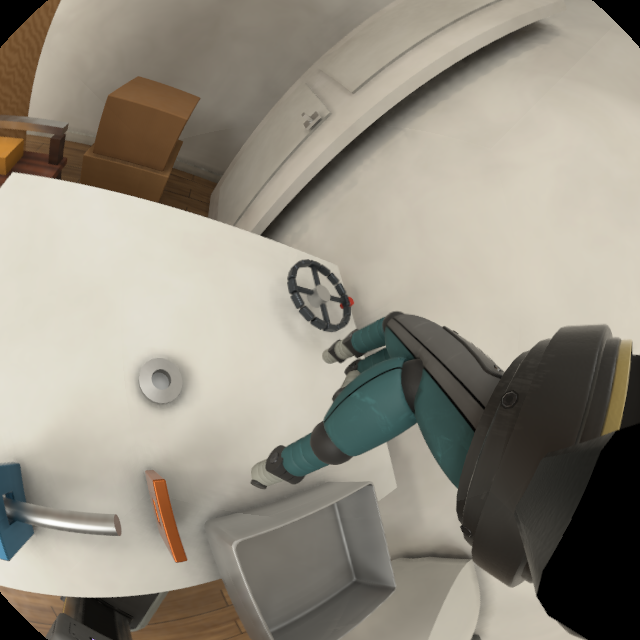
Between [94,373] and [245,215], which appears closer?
[94,373]

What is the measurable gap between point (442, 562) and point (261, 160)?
5.743 ft

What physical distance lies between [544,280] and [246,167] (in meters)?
1.499

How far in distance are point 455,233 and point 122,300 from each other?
0.725m

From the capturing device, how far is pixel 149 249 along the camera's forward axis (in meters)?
0.318

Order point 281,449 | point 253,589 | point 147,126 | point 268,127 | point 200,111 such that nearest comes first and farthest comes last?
point 281,449
point 253,589
point 147,126
point 268,127
point 200,111

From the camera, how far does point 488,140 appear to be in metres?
0.493

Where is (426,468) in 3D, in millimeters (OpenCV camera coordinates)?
(280, 390, 545)

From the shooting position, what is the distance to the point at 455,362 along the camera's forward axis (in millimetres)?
64

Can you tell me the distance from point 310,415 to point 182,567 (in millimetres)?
309

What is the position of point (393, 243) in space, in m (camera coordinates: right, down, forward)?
(0.222, -0.231, 0.721)

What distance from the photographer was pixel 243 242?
469 mm

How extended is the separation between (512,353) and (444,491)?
38.6 cm

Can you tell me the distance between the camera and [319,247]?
3.161 ft

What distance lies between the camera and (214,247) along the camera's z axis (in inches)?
16.25

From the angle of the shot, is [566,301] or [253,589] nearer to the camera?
[253,589]

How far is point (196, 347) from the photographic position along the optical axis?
318 mm

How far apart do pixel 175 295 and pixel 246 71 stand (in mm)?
1869

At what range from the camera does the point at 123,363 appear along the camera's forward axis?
0.237 meters

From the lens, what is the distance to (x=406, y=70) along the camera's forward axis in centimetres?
51.6

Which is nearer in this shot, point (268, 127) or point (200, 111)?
point (268, 127)

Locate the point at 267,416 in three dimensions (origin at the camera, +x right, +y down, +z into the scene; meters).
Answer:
(-0.077, 0.141, 0.347)

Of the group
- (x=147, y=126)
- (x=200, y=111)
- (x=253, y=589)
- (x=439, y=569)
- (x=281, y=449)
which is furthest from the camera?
(x=200, y=111)
